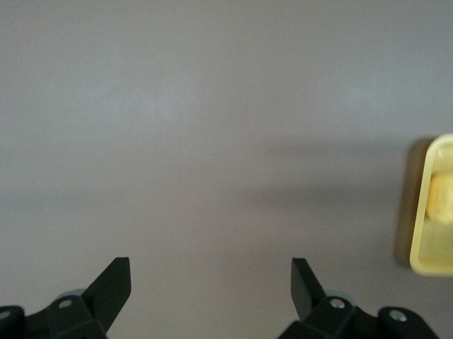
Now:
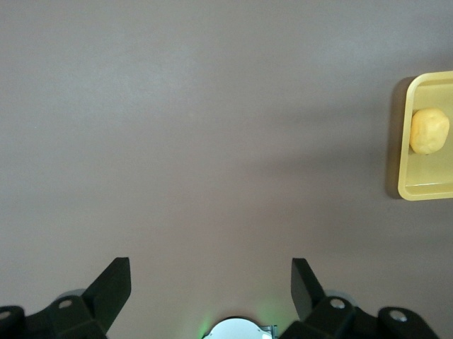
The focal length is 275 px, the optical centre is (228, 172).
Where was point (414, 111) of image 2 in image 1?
[433, 173]
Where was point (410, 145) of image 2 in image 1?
[426, 210]
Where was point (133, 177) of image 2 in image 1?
[110, 213]
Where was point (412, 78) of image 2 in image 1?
[433, 136]
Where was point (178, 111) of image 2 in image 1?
[170, 146]
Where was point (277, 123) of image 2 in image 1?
[280, 171]
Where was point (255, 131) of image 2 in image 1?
[255, 177]
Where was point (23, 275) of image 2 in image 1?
out of view
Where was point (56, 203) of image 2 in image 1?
[17, 233]
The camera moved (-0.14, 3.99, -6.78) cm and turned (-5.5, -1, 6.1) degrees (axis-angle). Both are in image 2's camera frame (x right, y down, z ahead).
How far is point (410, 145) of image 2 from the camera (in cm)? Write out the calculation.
Same point in image 1: (426, 210)
Lens distortion: small
Corrected for the turn = (426, 210) rotated by (5.5, 1, -6.1) degrees = (434, 162)
Shift in x = 434 - 410 = 24 px
Pixels from centre = 434 - 228 = 206 px
Depth = (focal length × move right - pixels from centre × move ahead) / shift = (275 × (-0.14) - 206 × (-6.78)) / 24 = (-38.5 - (-1396.68)) / 24 = 1358.18 / 24 = 56.6 cm
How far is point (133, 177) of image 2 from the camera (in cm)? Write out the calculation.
Same point in image 1: (110, 213)
Lens distortion: small
Corrected for the turn = (110, 213) rotated by (5.5, 1, -6.1) degrees = (120, 198)
Shift in y = 198 - 177 = 21 px
Pixels from centre = 198 - 172 = 26 px
Depth = (focal length × move down - pixels from centre × move ahead) / shift = (275 × 3.99 - 26 × (-6.78)) / 21 = (1097.25 - (-176.28)) / 21 = 1273.53 / 21 = 60.6 cm
